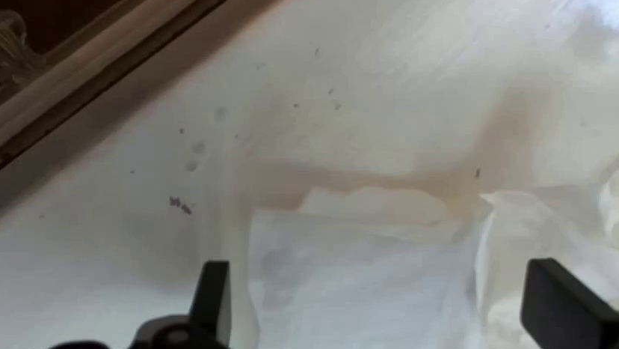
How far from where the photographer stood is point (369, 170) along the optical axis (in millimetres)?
195

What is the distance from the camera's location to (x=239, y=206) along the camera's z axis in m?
0.171

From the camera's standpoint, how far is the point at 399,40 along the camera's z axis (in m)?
0.192

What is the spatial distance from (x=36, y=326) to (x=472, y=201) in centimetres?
16.5

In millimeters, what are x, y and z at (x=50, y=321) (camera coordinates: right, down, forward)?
(-72, 41, 147)

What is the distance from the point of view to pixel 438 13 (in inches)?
7.81

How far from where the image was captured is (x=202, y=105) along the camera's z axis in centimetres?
16.0

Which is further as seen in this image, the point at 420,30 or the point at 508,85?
the point at 508,85

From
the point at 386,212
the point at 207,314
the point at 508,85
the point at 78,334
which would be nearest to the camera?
the point at 207,314

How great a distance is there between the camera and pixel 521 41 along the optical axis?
0.728 ft

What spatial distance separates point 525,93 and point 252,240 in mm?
129

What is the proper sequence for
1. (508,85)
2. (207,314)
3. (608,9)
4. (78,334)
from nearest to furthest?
(207,314)
(78,334)
(508,85)
(608,9)

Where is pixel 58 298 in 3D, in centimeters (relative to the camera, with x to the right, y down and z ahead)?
(-7.0, 3.4, 14.7)

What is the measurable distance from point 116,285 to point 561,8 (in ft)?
0.653

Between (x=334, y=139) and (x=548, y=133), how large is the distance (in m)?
0.109

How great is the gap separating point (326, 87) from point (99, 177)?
3.02 inches

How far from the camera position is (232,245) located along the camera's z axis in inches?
6.79

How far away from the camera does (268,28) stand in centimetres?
16.7

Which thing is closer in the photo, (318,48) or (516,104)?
(318,48)

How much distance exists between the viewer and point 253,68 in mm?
166

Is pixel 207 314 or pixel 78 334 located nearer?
pixel 207 314

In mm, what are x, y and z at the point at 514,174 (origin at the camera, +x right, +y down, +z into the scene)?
(85, 0, 235)

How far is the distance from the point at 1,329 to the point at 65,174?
4.5cm
